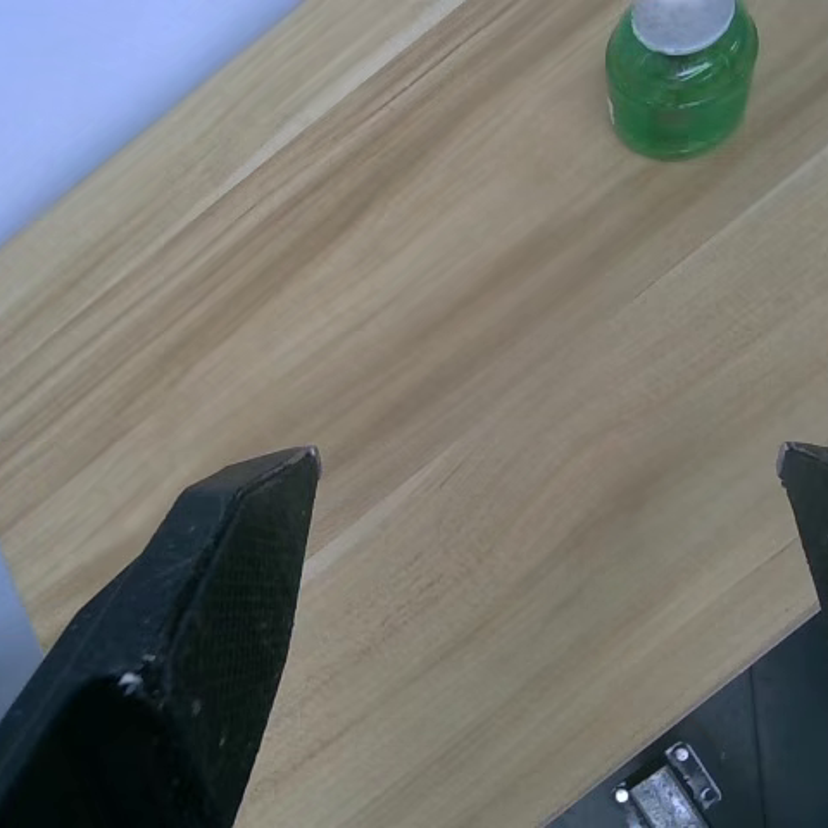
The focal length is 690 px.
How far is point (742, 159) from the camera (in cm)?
22.6
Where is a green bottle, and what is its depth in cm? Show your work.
Location: (680, 56)
Edges: (608, 80), (751, 80)
Span in the image = 751 - 608 = 143 px
Physical span ≈ 4.4 cm
Distance from the camera = focal length × physical span / span in the image = 690 × 4.4 / 143 = 21.2 cm
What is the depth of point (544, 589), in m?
0.206
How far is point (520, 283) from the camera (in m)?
0.234
